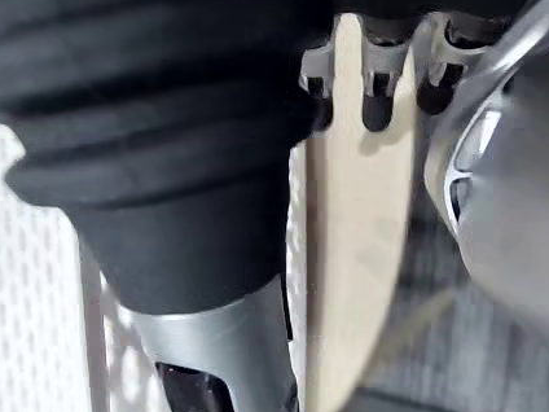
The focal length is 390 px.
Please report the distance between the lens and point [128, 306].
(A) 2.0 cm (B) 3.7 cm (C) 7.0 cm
C

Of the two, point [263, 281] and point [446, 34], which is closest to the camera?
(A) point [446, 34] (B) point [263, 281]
B

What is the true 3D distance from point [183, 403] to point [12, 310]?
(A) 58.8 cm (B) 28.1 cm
B

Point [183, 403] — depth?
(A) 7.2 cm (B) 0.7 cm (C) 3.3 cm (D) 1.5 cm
A

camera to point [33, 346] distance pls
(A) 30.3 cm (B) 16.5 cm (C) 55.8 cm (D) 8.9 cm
A

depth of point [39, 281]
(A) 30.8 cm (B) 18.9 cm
A

